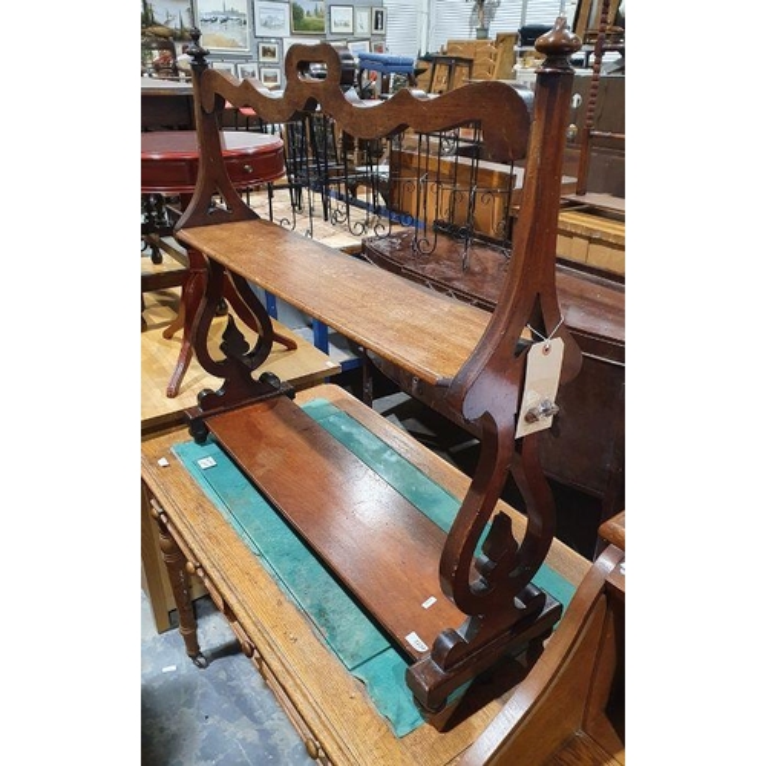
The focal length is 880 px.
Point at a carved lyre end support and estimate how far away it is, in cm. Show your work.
Location: (494, 411)
Endpoints: (438, 705), (561, 19)
Apparent size = √((561 − 438)² + (705 − 19)²) = 697 px
True size ≈ 87.3 cm
Depth = focal length × true size / apparent size = 880 × 87.3 / 697 = 110.2 cm
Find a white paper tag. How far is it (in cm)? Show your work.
Location: (540, 386)
Endpoints: (524, 435), (552, 339)
Apparent size = √((552 − 524)² + (435 − 339)²) = 100 px
True size ≈ 12.3 cm
Depth = focal length × true size / apparent size = 880 × 12.3 / 100 = 108.2 cm
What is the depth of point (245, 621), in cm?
132.1
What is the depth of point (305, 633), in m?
1.292
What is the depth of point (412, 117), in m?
1.132
